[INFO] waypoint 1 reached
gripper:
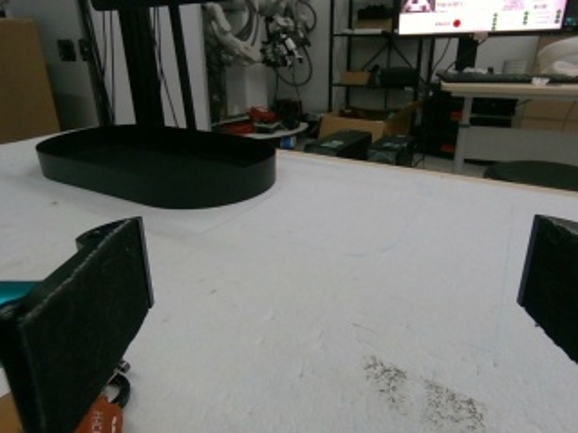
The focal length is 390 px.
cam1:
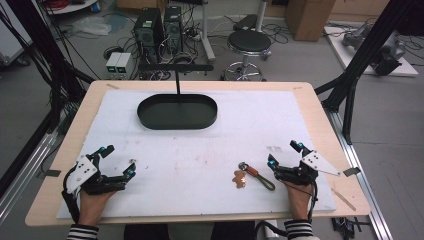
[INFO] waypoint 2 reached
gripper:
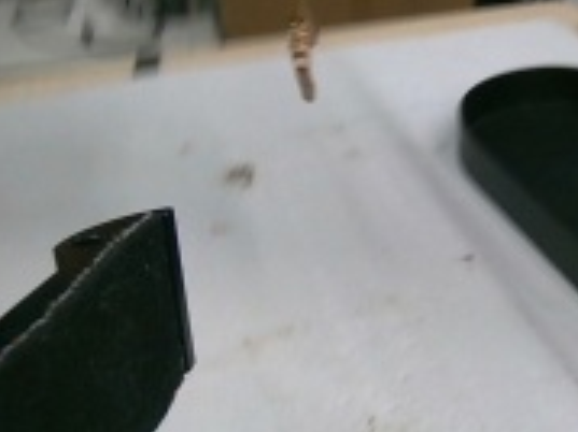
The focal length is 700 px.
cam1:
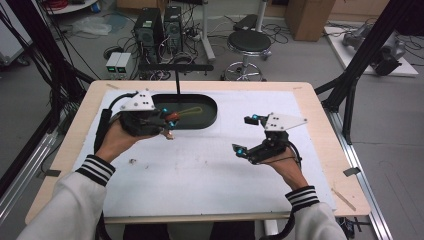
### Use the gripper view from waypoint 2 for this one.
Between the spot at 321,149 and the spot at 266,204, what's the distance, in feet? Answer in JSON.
{"estimate_ft": 0.2}

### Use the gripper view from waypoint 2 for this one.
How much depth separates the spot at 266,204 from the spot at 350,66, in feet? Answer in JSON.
{"estimate_ft": 0.5}

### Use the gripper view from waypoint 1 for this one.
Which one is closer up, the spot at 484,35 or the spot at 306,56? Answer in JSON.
{"estimate": "spot at 484,35"}

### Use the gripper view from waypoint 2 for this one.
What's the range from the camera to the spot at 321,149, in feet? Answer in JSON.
{"estimate_ft": 1.5}

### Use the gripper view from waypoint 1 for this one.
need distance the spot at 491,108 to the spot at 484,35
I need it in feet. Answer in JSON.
{"estimate_ft": 2.2}

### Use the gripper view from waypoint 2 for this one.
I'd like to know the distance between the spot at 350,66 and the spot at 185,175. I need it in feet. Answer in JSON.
{"estimate_ft": 0.6}

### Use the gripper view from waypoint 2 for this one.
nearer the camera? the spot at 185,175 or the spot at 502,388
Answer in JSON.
{"estimate": "spot at 502,388"}

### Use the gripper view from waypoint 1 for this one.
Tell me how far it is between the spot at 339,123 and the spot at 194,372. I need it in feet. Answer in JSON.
{"estimate_ft": 8.7}

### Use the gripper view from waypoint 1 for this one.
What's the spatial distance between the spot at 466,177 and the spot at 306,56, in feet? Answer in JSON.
{"estimate_ft": 10.2}

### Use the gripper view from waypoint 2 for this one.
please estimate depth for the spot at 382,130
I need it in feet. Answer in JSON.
{"estimate_ft": 1.6}

